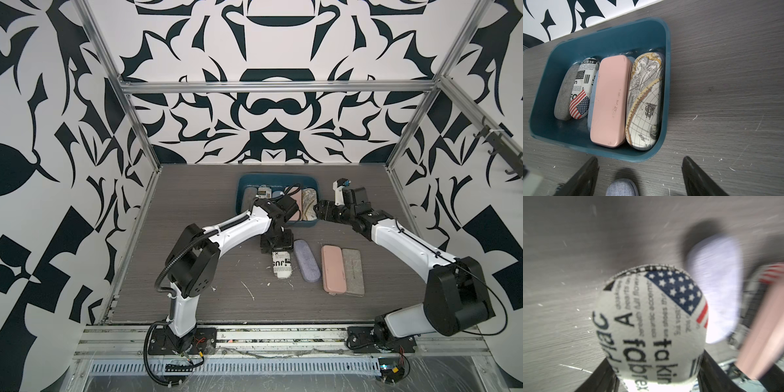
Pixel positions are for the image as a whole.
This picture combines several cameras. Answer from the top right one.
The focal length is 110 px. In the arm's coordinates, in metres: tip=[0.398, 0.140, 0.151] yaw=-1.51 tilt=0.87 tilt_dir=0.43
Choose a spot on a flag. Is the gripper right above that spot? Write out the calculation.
Flag: pixel (580, 105)
Where the gripper would land: (669, 149)
Gap right in the picture: about -0.205 m
Gap up in the picture: about 0.090 m
Picture right, in the arm's axes = (cos(yaw), sin(yaw)) = (cos(-1.51), sin(-1.51)) = (0.061, -0.998)
Picture up, in the arm's axes = (-sin(yaw), cos(yaw)) = (0.998, 0.061)
Move = gap right * picture right + gap up * picture up = -0.205 * (0.061, -0.998) + 0.090 * (0.998, 0.061) = (0.077, 0.210) m
Target = tip + move = (0.398, 0.140) + (0.077, 0.210) = (0.475, 0.350) m
Length of the move = sqrt(0.077^2 + 0.210^2) = 0.224 m
Lined up (within 0.02 m)? 0.224 >= 0.02, so no
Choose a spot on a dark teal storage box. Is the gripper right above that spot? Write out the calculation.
Dark teal storage box: pixel (609, 39)
Where the gripper would land: (669, 149)
Gap right in the picture: about -0.118 m
Gap up in the picture: about 0.234 m
Picture right, in the arm's axes = (cos(yaw), sin(yaw)) = (cos(-1.51), sin(-1.51)) = (0.061, -0.998)
Picture up, in the arm's axes = (-sin(yaw), cos(yaw)) = (0.998, 0.061)
Move = gap right * picture right + gap up * picture up = -0.118 * (0.061, -0.998) + 0.234 * (0.998, 0.061) = (0.226, 0.132) m
Target = tip + move = (0.398, 0.140) + (0.226, 0.132) = (0.624, 0.272) m
Length of the move = sqrt(0.226^2 + 0.132^2) = 0.262 m
Lined up (within 0.02 m)? 0.262 >= 0.02, so no
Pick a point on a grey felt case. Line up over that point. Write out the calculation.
Grey felt case: pixel (563, 94)
Where the gripper would land: (669, 149)
Gap right in the picture: about -0.270 m
Gap up in the picture: about 0.122 m
Picture right, in the arm's axes = (cos(yaw), sin(yaw)) = (cos(-1.51), sin(-1.51)) = (0.061, -0.998)
Picture up, in the arm's axes = (-sin(yaw), cos(yaw)) = (0.998, 0.061)
Move = gap right * picture right + gap up * picture up = -0.270 * (0.061, -0.998) + 0.122 * (0.998, 0.061) = (0.105, 0.277) m
Target = tip + move = (0.398, 0.140) + (0.105, 0.277) = (0.503, 0.417) m
Length of the move = sqrt(0.105^2 + 0.277^2) = 0.296 m
Lined up to begin with (within 0.02 m)? 0.296 >= 0.02, so no
